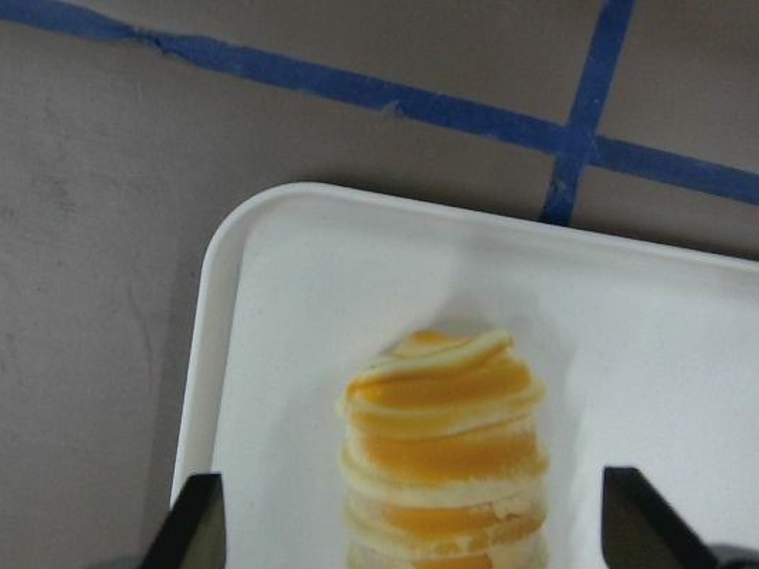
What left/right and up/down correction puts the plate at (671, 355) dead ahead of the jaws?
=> 95 mm right, then 14 mm up
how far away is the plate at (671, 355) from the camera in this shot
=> 228 mm
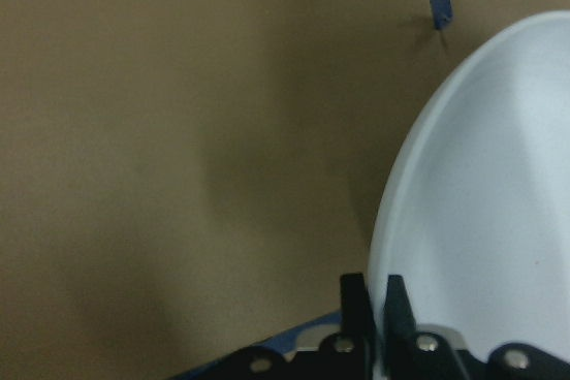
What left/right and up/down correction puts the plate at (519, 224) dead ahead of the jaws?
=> 73 mm right, then 9 mm up
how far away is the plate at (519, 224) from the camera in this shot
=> 219 mm
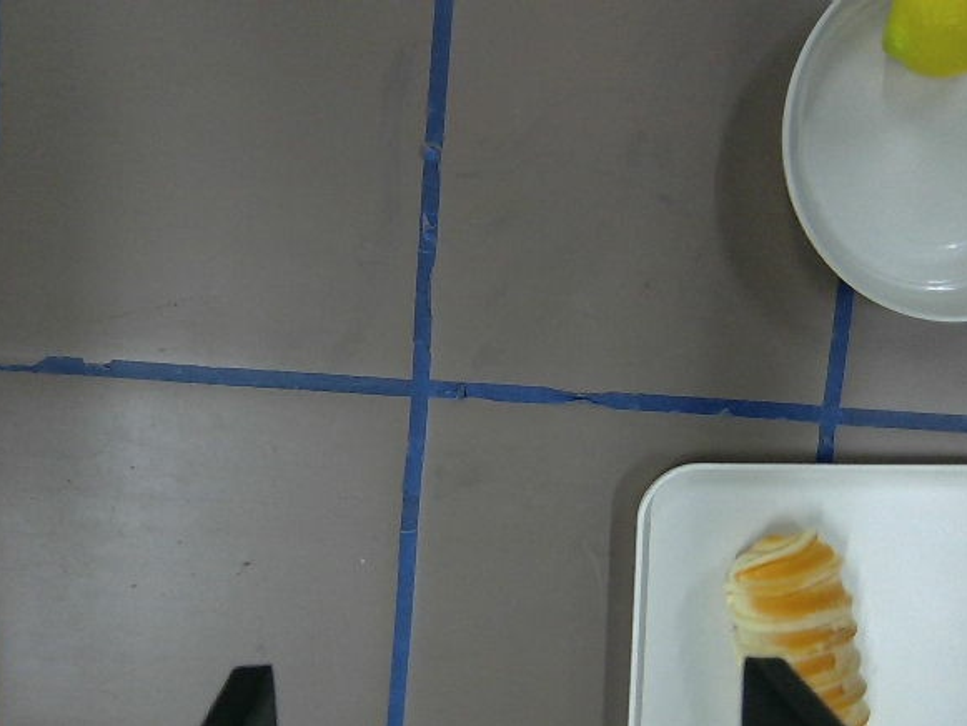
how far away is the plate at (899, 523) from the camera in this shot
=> 454 mm
